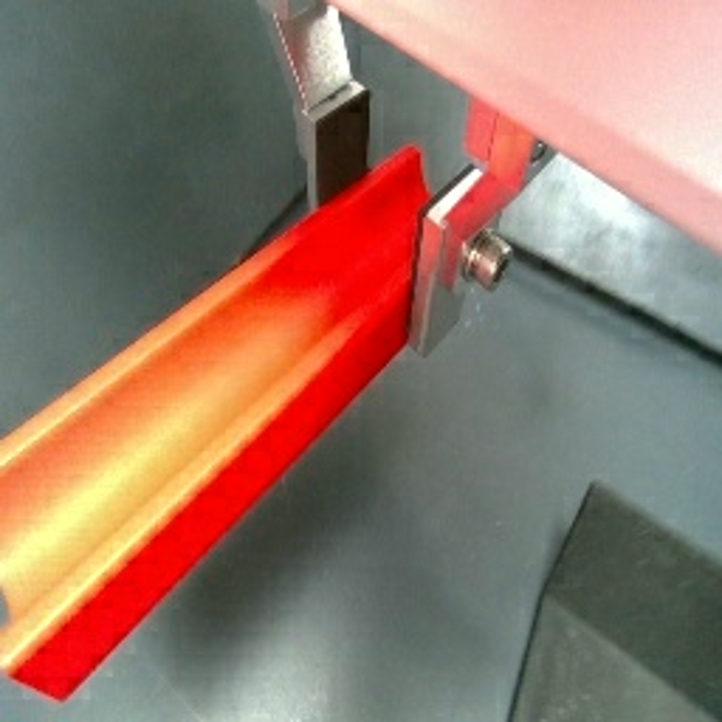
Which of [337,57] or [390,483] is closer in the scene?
[337,57]

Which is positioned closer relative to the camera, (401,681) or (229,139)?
(401,681)

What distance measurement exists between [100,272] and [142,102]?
0.240 feet

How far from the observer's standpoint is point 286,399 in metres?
0.10

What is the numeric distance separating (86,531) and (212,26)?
24.6 centimetres

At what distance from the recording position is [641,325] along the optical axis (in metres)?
0.26

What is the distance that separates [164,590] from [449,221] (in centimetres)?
9.1

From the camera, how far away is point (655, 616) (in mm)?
166

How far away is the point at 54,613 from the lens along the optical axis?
0.08 m

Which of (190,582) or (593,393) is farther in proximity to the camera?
(593,393)

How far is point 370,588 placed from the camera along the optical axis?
0.19m

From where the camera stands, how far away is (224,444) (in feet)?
0.32

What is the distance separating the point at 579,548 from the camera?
0.573ft

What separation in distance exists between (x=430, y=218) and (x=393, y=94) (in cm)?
23.0

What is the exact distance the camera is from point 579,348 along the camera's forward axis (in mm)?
252

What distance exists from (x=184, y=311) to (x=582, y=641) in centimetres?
17.4

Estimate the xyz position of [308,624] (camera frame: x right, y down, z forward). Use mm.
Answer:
(-18, 80, 181)

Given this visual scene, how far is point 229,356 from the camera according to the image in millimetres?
110

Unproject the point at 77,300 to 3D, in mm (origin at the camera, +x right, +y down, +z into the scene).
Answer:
(-132, -23, 211)

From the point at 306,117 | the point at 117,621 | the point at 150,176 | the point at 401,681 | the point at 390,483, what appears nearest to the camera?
the point at 117,621

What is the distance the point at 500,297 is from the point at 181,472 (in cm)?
22.1

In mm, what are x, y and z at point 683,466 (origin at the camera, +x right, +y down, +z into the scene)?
(166, 39, 218)

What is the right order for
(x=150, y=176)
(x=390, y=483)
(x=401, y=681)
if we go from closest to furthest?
(x=401, y=681), (x=390, y=483), (x=150, y=176)
